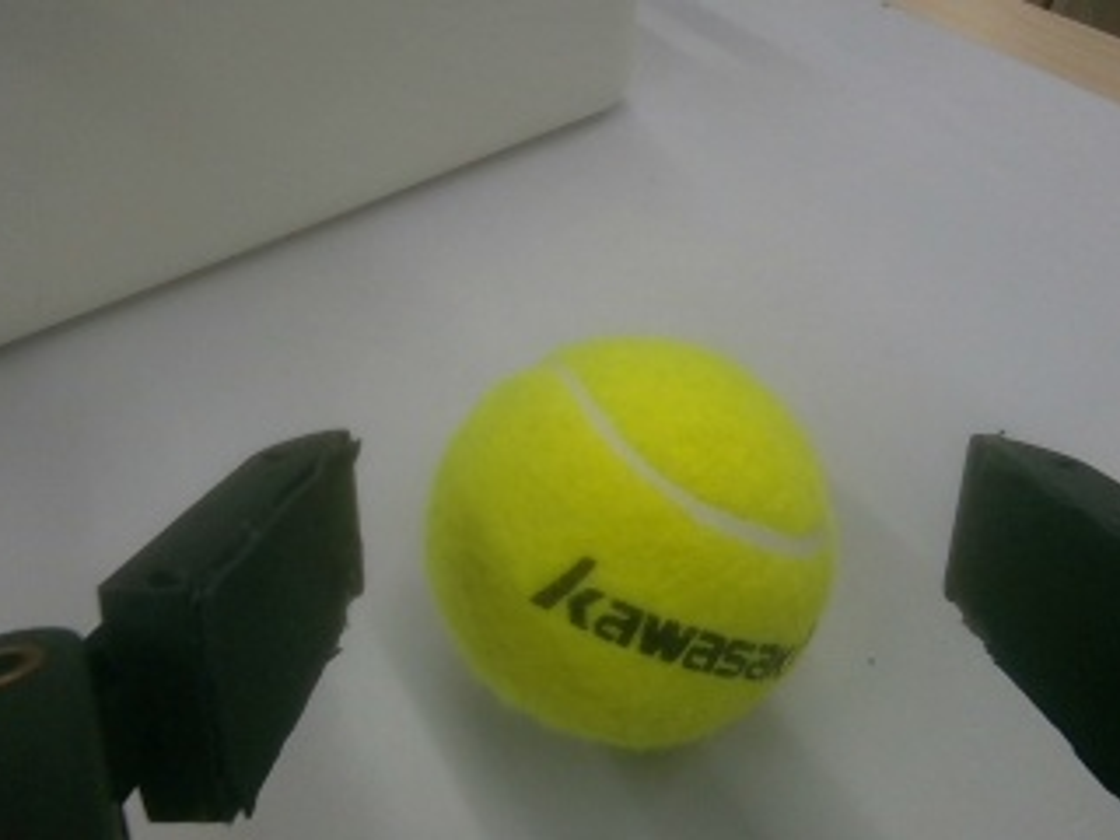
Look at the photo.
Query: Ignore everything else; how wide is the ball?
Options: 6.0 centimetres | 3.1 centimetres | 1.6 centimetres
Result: 6.0 centimetres
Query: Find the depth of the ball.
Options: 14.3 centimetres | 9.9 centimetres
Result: 9.9 centimetres
